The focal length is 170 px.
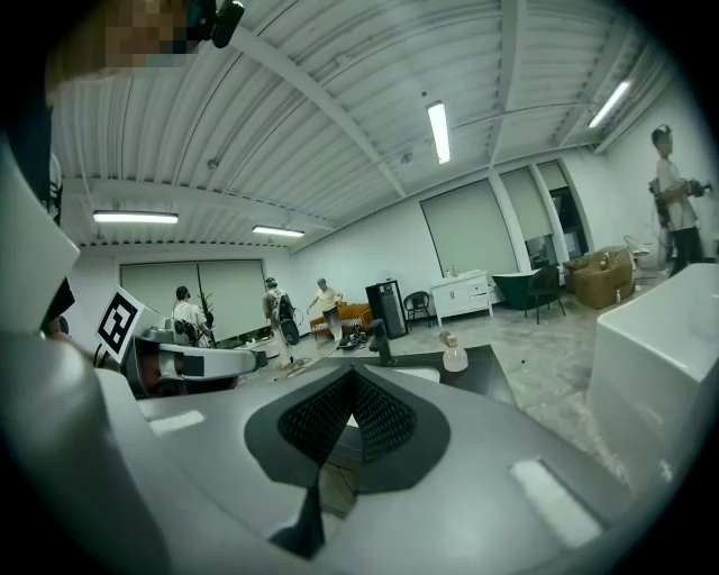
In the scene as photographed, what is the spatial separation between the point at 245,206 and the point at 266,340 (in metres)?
3.019

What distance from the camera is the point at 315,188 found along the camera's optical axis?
2525 mm

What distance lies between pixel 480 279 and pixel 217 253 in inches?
211.65

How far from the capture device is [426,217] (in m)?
3.293

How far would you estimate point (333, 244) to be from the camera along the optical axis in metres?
4.363

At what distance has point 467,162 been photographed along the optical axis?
8.055 feet

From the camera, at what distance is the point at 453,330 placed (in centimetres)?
241.8

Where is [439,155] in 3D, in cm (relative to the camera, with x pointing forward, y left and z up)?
(186.6, -111.0, 177.9)

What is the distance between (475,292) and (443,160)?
2.137 m

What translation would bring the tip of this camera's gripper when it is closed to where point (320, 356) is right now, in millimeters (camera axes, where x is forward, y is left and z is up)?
(2829, 687, -1252)

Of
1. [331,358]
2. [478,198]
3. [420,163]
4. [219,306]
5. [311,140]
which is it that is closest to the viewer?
[331,358]

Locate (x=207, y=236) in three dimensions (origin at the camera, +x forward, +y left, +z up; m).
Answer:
(2.707, 3.072, 0.993)

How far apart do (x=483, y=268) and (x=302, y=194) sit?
3.615 m

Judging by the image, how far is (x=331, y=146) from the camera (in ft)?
5.710

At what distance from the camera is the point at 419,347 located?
2.230 metres

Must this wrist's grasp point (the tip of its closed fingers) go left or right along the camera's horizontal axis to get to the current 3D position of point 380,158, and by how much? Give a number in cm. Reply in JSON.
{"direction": "right", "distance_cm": 30.0}

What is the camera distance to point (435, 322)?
304.8cm

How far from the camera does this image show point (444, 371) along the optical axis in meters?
0.476

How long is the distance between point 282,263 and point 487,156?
5562 mm

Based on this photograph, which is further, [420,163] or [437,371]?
[420,163]

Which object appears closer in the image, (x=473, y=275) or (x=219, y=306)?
(x=473, y=275)

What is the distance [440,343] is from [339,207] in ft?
10.392

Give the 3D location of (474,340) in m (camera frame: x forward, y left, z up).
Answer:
(1.879, -1.485, -0.714)

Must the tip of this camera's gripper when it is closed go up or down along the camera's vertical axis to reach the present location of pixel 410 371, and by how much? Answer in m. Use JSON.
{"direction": "down", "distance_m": 0.251}

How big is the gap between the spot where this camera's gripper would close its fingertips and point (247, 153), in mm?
2331

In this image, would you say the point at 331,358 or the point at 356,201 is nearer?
the point at 331,358

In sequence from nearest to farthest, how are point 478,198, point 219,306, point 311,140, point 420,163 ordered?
point 311,140 → point 420,163 → point 478,198 → point 219,306
